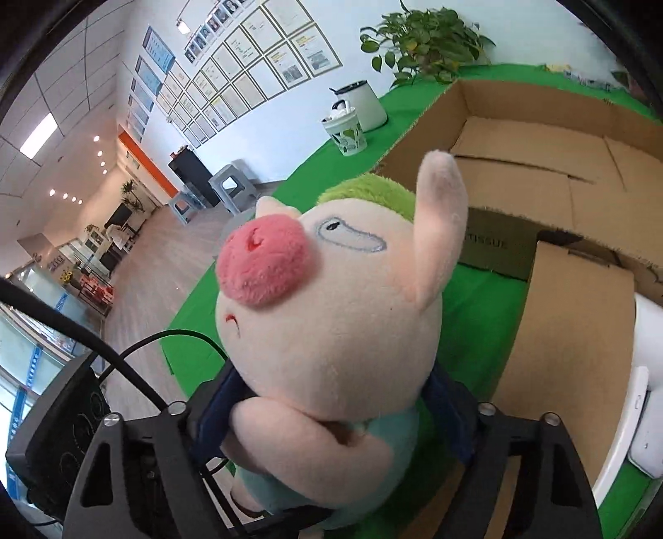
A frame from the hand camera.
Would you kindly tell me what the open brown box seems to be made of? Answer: Corrugated cardboard.
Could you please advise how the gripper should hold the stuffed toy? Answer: Gently, with a light squeeze.
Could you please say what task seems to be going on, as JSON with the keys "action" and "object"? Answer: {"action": "gripping", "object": "plush pig toy"}
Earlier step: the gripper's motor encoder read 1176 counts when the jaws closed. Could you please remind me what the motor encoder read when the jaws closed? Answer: The motor encoder read 1176 counts when the jaws closed.
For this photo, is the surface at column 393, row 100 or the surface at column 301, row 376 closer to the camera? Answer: surface at column 301, row 376
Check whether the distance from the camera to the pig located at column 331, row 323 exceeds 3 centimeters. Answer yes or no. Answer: yes
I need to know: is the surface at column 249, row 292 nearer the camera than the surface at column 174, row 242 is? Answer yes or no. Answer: yes
